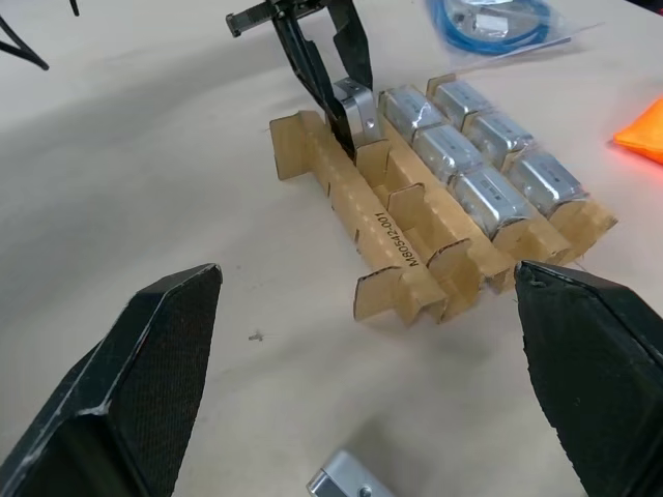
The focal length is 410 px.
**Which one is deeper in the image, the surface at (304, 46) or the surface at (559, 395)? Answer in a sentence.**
Ranking the surface at (559, 395) and the surface at (304, 46) by depth, the farther comes out as the surface at (304, 46).

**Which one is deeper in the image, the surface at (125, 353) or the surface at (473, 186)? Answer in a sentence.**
Ranking the surface at (473, 186) and the surface at (125, 353) by depth, the farther comes out as the surface at (473, 186).

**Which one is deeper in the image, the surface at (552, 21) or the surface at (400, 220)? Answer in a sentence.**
Ranking the surface at (400, 220) and the surface at (552, 21) by depth, the farther comes out as the surface at (552, 21).

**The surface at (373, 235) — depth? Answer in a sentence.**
Seen from the camera, the surface at (373, 235) lies at a depth of 0.252 metres.

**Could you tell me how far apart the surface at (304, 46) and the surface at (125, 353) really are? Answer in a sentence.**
Measured point to point, the surface at (304, 46) and the surface at (125, 353) are 0.250 metres apart.

